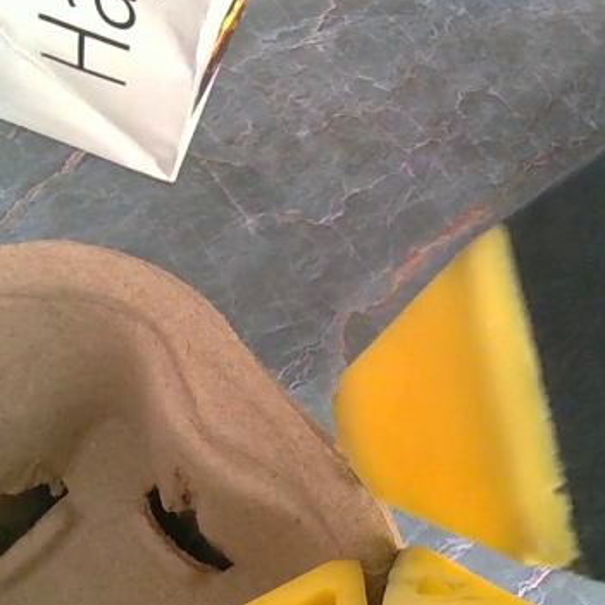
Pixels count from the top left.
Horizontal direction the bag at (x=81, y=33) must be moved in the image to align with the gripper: right.
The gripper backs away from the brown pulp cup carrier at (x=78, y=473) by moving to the right.
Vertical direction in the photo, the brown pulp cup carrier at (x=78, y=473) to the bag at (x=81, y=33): up.
